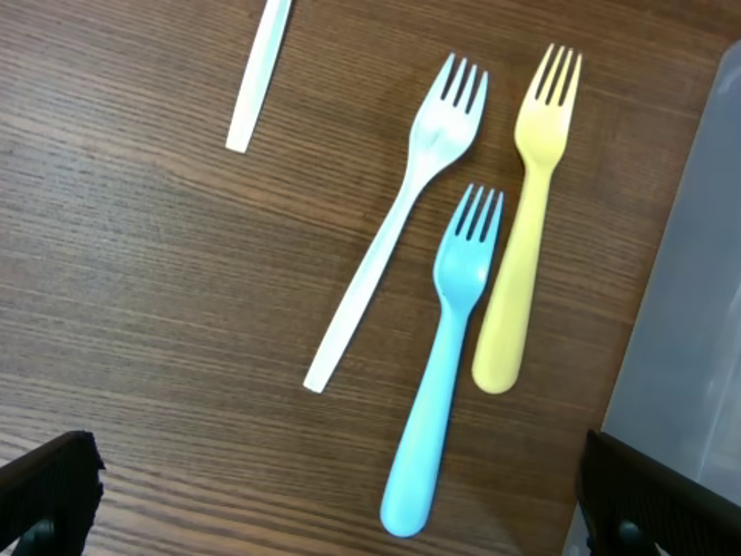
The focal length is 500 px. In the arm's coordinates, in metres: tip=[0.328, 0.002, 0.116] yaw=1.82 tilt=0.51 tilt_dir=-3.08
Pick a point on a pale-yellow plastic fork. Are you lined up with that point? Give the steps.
Pale-yellow plastic fork: at (547, 107)
Going straight down, the gripper lands at: (306, 366)
Offset right in the image ~ 0.110 m
Offset up in the image ~ 0.121 m
Image right, in the arm's axes = (cos(yaw), sin(yaw)) = (cos(1.82), sin(1.82)) = (-0.247, 0.969)
Image up, in the arm's axes = (-sin(yaw), cos(yaw)) = (-0.969, -0.247)
Move = offset right * image right + offset up * image up = 0.110 * (-0.247, 0.969) + 0.121 * (-0.969, -0.247) = (-0.144, 0.077) m
New position = tip + move = (0.328, 0.002) + (-0.144, 0.077) = (0.184, 0.079) m
Length of the move = sqrt((-0.144)**2 + 0.077**2) = 0.163 m
Lined up (within 0.02 m)? 0.163 >= 0.02, so no
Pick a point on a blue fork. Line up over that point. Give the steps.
Blue fork: at (465, 255)
Going straight down, the gripper lands at: (306, 366)
Offset right in the image ~ 0.071 m
Offset up in the image ~ 0.050 m
Image right, in the arm's axes = (cos(yaw), sin(yaw)) = (cos(1.82), sin(1.82)) = (-0.247, 0.969)
Image up, in the arm's axes = (-sin(yaw), cos(yaw)) = (-0.969, -0.247)
Move = offset right * image right + offset up * image up = 0.071 * (-0.247, 0.969) + 0.050 * (-0.969, -0.247) = (-0.066, 0.056) m
New position = tip + move = (0.328, 0.002) + (-0.066, 0.056) = (0.262, 0.058) m
Length of the move = sqrt((-0.066)**2 + 0.056**2) = 0.087 m
Lined up to begin with (within 0.02 m)? 0.087 >= 0.02, so no
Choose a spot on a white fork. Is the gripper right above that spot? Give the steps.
White fork: at (448, 118)
Going straight down, the gripper lands at: (306, 366)
Offset right in the image ~ 0.060 m
Offset up in the image ~ 0.110 m
Image right, in the arm's axes = (cos(yaw), sin(yaw)) = (cos(1.82), sin(1.82)) = (-0.247, 0.969)
Image up, in the arm's axes = (-sin(yaw), cos(yaw)) = (-0.969, -0.247)
Move = offset right * image right + offset up * image up = 0.060 * (-0.247, 0.969) + 0.110 * (-0.969, -0.247) = (-0.121, 0.031) m
New position = tip + move = (0.328, 0.002) + (-0.121, 0.031) = (0.207, 0.033) m
Length of the move = sqrt((-0.121)**2 + 0.031**2) = 0.125 m
Lined up (within 0.02 m)? 0.125 >= 0.02, so no
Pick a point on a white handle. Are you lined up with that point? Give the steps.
White handle: at (365, 280)
Going straight down, the gripper lands at: (306, 366)
Offset right in the image ~ 0.025 m
Offset up in the image ~ 0.039 m
Image right, in the arm's axes = (cos(yaw), sin(yaw)) = (cos(1.82), sin(1.82)) = (-0.247, 0.969)
Image up, in the arm's axes = (-sin(yaw), cos(yaw)) = (-0.969, -0.247)
Move = offset right * image right + offset up * image up = 0.025 * (-0.247, 0.969) + 0.039 * (-0.969, -0.247) = (-0.044, 0.015) m
New position = tip + move = (0.328, 0.002) + (-0.044, 0.015) = (0.284, 0.017) m
Length of the move = sqrt((-0.044)**2 + 0.015**2) = 0.046 m
Lined up (within 0.02 m)? 0.046 >= 0.02, so no
